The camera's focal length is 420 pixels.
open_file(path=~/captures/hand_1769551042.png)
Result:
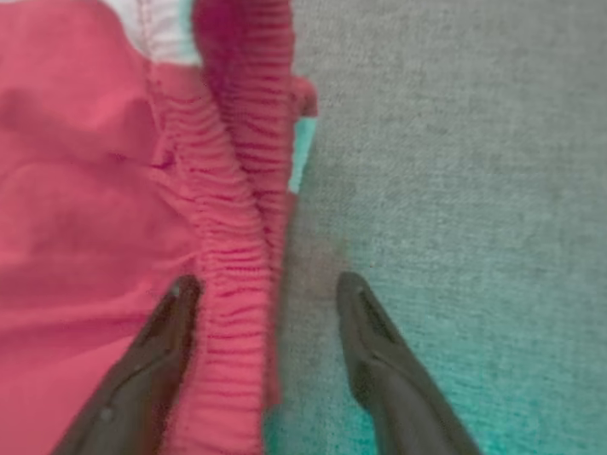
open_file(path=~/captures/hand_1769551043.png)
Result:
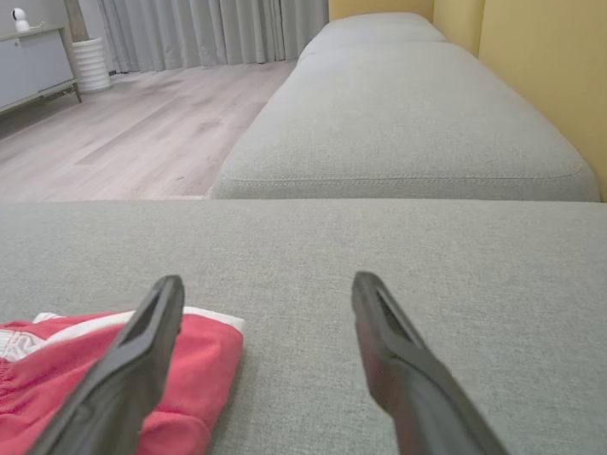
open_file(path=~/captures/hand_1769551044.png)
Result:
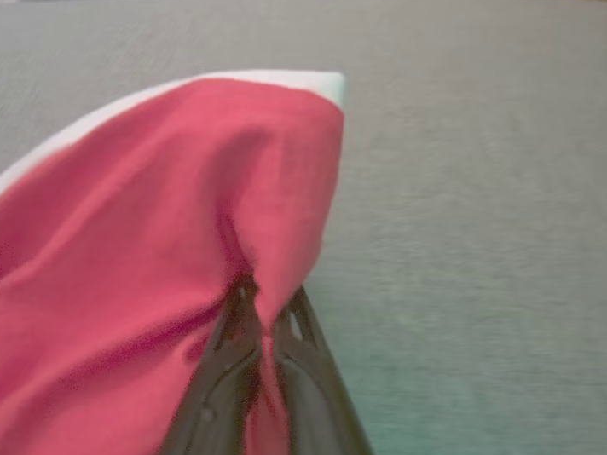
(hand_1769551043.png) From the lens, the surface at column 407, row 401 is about 7.5cm away.
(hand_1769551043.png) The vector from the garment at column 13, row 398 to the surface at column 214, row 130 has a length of 195.3cm.
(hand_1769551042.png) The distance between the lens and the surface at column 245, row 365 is 8.4cm.
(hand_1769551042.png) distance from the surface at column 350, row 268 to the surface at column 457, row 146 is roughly 4.0cm
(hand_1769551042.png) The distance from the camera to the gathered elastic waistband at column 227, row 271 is 9.3cm.
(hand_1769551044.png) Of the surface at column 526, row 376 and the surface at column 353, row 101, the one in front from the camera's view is the surface at column 526, row 376.
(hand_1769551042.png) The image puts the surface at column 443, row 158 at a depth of 10.9cm.
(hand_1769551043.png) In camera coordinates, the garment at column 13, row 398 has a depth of 20.1cm.
